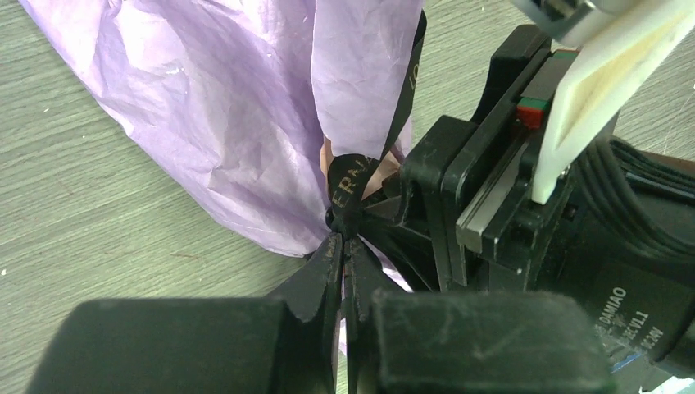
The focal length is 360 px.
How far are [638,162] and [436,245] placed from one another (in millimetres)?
58

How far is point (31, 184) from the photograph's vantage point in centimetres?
19.6

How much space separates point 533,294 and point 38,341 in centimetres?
27.4

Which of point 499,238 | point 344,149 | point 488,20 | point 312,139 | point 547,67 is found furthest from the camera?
point 488,20

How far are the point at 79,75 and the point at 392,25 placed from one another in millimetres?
166

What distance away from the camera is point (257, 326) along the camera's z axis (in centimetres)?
3.2

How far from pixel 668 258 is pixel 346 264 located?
82 millimetres

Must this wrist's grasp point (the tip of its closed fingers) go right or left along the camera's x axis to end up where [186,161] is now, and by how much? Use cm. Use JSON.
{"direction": "left", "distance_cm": 7.4}

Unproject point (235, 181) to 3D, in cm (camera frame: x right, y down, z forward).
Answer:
(-5.4, -0.8, 17.1)

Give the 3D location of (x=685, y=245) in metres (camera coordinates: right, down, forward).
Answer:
(0.080, 0.011, 0.083)

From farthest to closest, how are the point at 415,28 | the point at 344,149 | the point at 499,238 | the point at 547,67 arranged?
the point at 344,149 > the point at 415,28 > the point at 547,67 > the point at 499,238

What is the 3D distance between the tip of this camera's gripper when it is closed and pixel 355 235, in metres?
0.006

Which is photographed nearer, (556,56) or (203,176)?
(556,56)

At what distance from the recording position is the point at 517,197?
8.3cm

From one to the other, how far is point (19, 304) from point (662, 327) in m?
0.292

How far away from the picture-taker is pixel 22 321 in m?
0.203

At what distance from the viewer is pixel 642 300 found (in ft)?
0.291

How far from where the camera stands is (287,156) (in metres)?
0.178

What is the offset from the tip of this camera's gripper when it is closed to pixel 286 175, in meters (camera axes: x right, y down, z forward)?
(-0.028, -0.030, 0.029)

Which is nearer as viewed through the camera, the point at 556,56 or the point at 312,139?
the point at 556,56

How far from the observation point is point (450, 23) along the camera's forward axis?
0.249m

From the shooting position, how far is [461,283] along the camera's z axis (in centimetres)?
11.4

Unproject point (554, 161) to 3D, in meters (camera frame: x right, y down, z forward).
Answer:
(0.047, -0.009, 0.080)

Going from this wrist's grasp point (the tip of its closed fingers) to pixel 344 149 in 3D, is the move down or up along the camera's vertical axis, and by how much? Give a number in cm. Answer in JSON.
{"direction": "up", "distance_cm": 3.9}

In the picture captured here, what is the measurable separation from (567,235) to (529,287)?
0.71 inches

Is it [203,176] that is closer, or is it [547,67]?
[547,67]

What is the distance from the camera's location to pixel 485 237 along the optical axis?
0.079 metres
